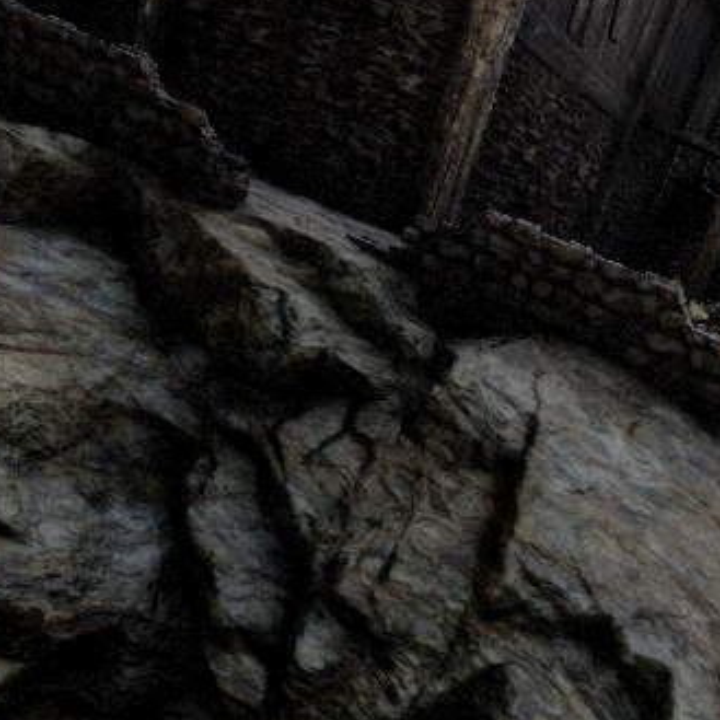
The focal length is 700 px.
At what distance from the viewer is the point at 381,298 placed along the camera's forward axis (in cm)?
608

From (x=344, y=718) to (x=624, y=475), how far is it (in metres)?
2.49

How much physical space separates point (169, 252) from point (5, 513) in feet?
8.47

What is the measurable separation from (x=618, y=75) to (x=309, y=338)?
8.22 meters

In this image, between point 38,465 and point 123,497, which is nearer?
point 38,465

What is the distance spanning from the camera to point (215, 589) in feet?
16.0

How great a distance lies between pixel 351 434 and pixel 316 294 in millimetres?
1333

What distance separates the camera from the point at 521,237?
596 centimetres

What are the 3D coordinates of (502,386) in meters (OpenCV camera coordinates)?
(1.09, 0.21, 5.28)

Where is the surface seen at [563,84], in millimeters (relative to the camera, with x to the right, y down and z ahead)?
(2796, -3612, 9993)

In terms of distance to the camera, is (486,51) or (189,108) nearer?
(189,108)

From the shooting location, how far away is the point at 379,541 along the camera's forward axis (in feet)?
15.1

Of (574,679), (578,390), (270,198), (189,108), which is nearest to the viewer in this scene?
(574,679)

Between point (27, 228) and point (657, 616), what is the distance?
542cm

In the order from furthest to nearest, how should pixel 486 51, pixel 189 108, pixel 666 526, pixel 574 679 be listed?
pixel 486 51 > pixel 189 108 > pixel 666 526 > pixel 574 679

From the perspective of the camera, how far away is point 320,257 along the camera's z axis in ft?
20.8

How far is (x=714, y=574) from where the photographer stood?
4102 millimetres

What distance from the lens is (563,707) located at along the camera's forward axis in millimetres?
3635

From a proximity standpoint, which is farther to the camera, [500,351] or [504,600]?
[500,351]

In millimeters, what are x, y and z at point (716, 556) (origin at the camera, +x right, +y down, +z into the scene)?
(2355, 1285, 4206)

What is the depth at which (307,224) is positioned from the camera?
22.0 ft

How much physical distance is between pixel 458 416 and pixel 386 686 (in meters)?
2.05

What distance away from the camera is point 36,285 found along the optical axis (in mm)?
5708
